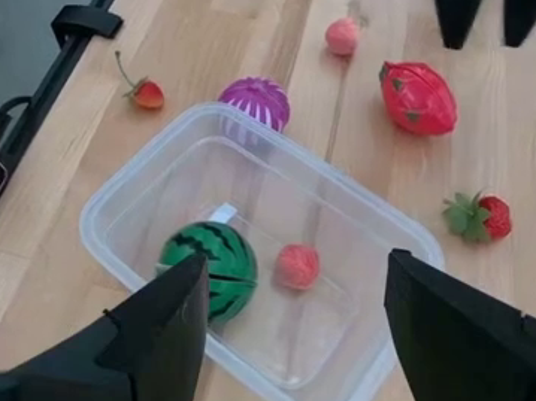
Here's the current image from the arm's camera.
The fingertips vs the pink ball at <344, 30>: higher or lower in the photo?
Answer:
Lower
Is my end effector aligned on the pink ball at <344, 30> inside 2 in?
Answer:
No
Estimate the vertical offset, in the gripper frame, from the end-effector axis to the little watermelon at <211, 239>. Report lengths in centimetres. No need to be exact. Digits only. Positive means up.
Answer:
-7
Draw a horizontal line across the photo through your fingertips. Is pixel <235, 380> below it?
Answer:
Yes
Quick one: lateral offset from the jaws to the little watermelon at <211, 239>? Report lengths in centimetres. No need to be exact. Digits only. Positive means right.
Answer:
-3
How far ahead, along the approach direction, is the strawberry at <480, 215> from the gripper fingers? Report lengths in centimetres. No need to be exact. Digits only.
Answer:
21
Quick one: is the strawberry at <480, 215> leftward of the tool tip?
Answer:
No
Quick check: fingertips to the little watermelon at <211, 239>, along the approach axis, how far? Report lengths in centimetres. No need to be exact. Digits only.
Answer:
15
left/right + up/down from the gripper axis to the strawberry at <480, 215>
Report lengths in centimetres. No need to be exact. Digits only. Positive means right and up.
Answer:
15, -8
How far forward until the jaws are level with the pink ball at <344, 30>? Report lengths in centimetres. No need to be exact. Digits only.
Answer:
34
